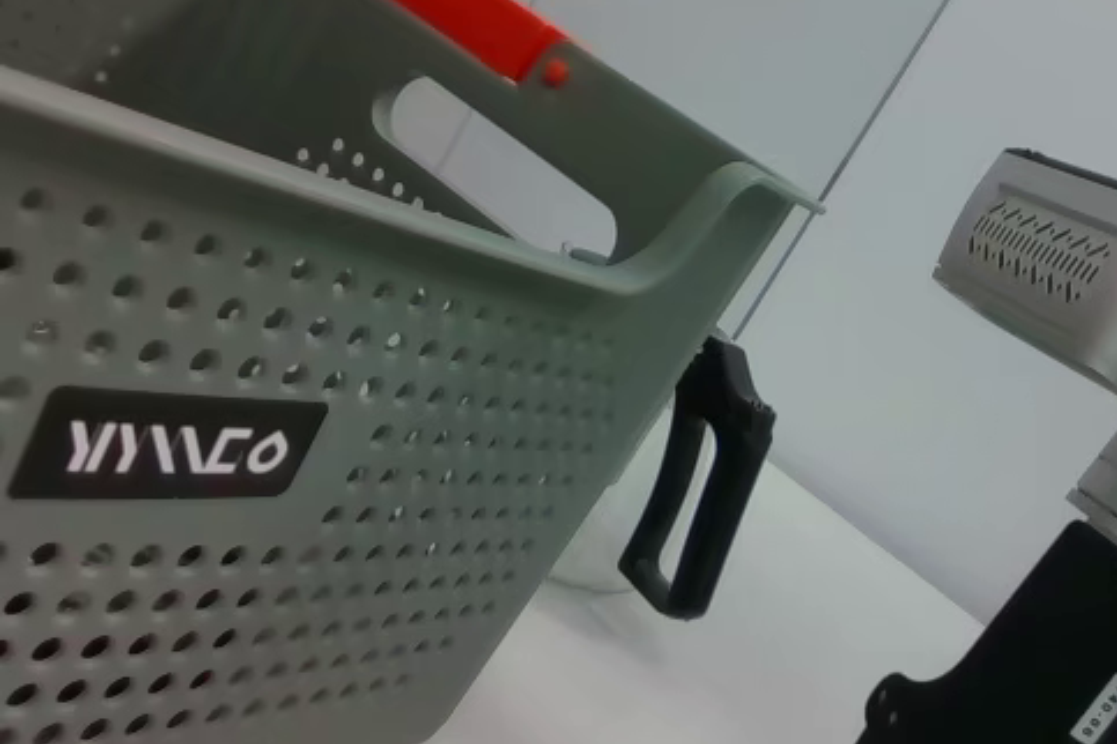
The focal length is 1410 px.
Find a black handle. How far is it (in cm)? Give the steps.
Pixel: (718, 391)
Edge pixels: (659, 608), (744, 353)
Size in pixels = √((744 - 659)² + (608 - 353)²) = 269 px
Actual size ≈ 10.6 cm
Depth = focal length · actual size / size in pixels = 1410 · 10.6 / 269 = 55.6 cm
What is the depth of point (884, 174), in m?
0.965
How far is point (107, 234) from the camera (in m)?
0.213
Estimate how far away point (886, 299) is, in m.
0.965
